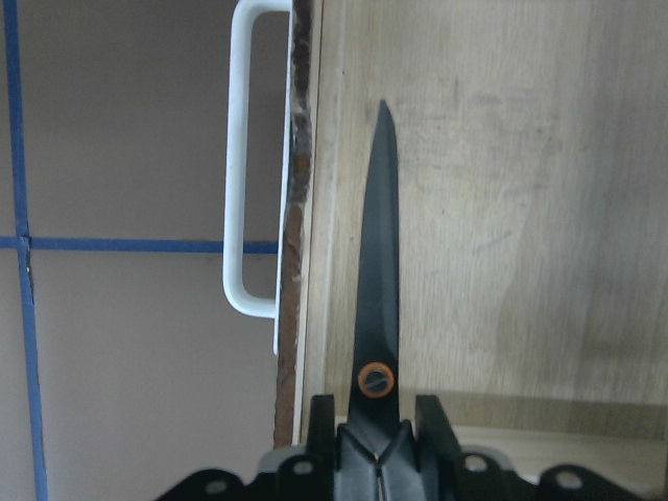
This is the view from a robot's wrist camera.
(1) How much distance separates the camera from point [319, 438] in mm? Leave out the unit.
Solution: 129
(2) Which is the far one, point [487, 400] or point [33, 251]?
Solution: point [33, 251]
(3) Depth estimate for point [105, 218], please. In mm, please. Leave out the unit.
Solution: 390
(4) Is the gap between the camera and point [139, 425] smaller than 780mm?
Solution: yep
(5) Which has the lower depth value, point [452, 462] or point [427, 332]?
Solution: point [452, 462]
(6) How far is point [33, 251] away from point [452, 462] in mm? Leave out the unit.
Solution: 390
